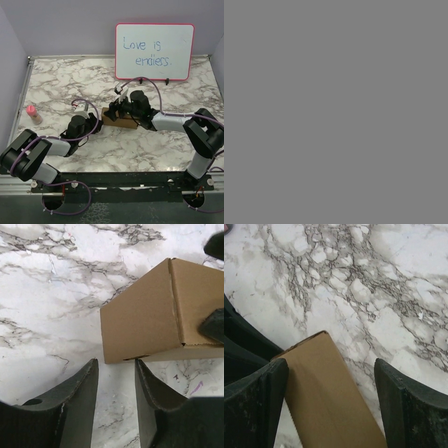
Prompt: For alignment with the paper box at (150, 312), what lateral step should the arm take in millimetres? Tell me briefly.
Response: Close to 23 millimetres right.

Prompt: Compute the depth of the paper box at (150, 312) in camera coordinates. [millimetres] Tell me briefly.
Response: 125 millimetres or so.

